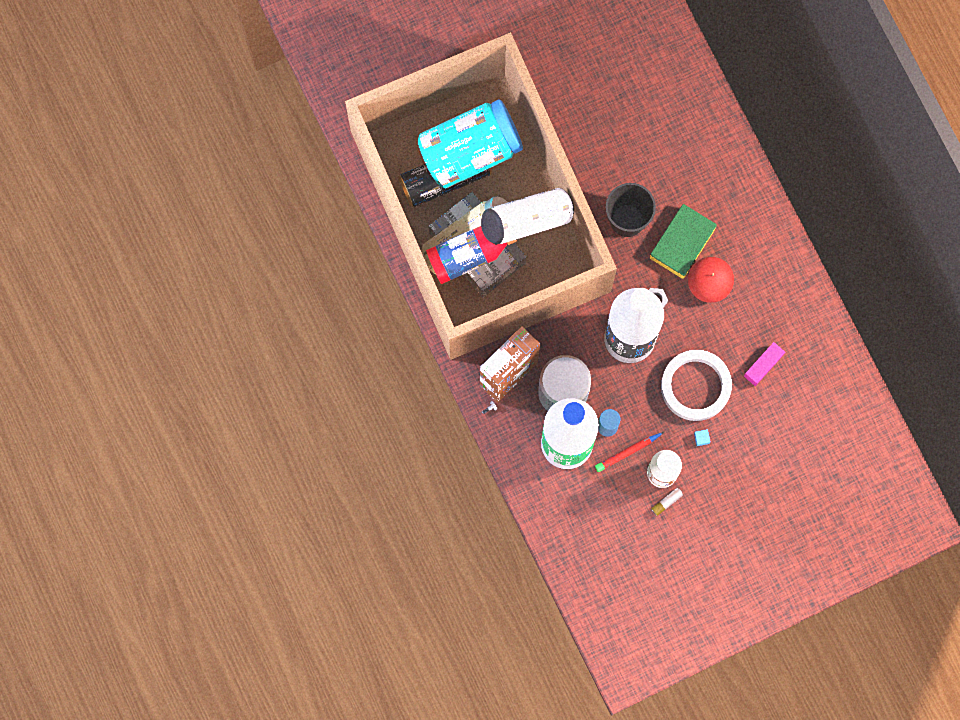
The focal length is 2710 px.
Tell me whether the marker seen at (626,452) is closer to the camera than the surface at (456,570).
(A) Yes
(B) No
(A)
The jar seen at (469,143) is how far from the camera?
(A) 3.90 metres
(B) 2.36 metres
(A)
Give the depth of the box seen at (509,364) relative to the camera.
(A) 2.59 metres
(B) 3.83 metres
(B)
